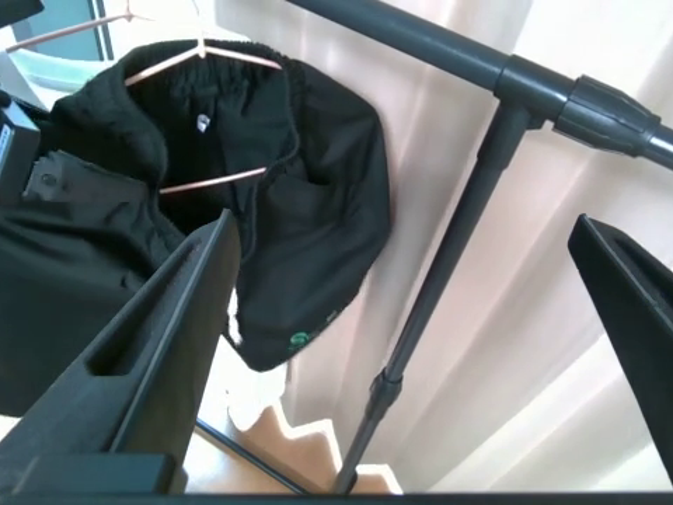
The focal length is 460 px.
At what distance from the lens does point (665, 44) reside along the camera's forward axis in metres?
0.355

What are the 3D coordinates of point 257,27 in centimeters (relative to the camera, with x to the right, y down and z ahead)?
(-9.0, -25.9, 52.5)

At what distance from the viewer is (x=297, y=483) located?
1164 mm

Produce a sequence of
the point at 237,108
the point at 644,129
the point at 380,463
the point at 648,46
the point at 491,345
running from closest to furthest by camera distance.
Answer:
1. the point at 644,129
2. the point at 648,46
3. the point at 237,108
4. the point at 491,345
5. the point at 380,463

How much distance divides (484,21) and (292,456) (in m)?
1.123

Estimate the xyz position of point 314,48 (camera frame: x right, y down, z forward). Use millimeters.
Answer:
(-24, -238, 528)

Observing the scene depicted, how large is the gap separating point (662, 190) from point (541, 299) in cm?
23.0

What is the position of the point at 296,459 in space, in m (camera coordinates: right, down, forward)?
(-0.102, 0.547, 1.205)

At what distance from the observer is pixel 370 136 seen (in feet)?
1.780

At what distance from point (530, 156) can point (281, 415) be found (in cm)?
102.2

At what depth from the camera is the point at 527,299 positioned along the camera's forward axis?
632 mm

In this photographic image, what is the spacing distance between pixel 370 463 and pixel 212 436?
45.0 centimetres

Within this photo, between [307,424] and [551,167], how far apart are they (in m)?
1.027

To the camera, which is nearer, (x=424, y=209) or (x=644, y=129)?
(x=644, y=129)

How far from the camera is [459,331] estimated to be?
2.502 ft

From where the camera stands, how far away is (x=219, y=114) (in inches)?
20.47

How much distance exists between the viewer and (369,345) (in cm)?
93.6

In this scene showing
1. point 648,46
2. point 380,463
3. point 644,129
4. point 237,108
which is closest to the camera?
point 644,129

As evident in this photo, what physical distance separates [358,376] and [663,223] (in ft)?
2.450

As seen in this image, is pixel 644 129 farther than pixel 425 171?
No

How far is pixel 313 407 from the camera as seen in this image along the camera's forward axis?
126.5cm

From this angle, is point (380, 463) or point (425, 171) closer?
point (425, 171)

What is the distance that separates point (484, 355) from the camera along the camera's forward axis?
2.514 feet
